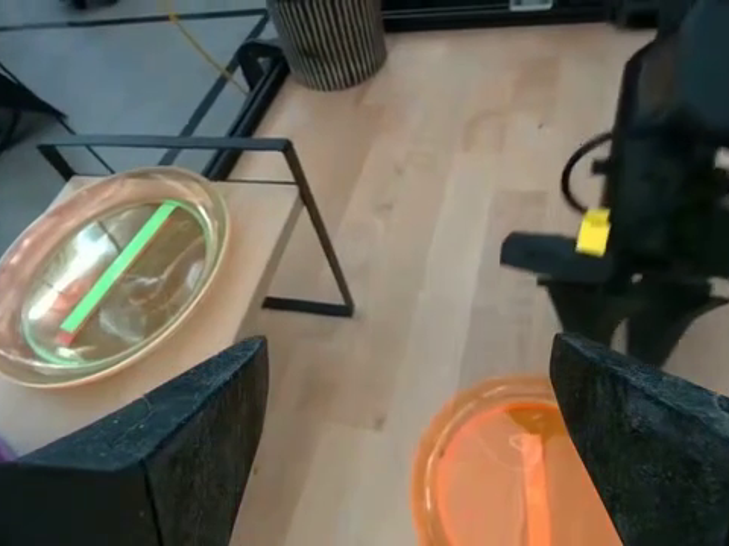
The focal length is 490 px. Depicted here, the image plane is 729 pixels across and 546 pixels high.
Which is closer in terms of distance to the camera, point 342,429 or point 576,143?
point 342,429

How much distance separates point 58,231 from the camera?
0.321m

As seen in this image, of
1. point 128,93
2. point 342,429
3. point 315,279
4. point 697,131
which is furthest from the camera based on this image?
point 128,93

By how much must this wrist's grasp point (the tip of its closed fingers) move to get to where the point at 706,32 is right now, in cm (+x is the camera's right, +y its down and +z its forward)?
(13.1, -11.9, 9.2)

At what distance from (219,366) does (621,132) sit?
0.909 ft

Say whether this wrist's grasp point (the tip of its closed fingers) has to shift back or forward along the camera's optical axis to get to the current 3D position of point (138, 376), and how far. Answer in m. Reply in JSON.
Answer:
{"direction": "forward", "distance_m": 0.147}

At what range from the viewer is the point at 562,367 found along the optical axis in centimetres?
10.1

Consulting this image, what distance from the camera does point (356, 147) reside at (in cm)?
56.2

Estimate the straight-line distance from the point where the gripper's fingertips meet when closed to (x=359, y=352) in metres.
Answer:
0.302

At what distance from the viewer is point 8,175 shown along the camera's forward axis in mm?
2333

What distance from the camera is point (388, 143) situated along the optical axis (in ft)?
1.823

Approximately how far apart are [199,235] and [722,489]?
28.0 cm

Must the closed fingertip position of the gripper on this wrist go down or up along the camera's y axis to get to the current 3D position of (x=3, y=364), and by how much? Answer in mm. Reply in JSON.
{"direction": "down", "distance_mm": 29}

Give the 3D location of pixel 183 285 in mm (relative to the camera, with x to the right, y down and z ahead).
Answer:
(-104, 7, 281)

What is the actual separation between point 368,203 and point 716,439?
45.5cm

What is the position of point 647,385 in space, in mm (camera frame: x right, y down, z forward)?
(45, 18, 78)

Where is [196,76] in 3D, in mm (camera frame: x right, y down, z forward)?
(-863, -1010, 2529)

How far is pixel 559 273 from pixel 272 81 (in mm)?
529

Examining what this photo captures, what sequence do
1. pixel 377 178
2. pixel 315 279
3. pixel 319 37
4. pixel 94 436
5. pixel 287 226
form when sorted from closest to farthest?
pixel 94 436, pixel 287 226, pixel 315 279, pixel 377 178, pixel 319 37

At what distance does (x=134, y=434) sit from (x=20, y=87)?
9.528ft

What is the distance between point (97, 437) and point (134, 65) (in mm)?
3193

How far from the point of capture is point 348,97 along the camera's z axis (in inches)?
24.52

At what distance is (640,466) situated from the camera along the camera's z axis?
0.252 ft

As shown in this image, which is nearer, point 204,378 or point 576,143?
point 204,378

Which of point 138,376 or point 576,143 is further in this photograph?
point 576,143

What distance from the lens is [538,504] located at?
0.314 m

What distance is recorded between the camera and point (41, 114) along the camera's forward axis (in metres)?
2.622
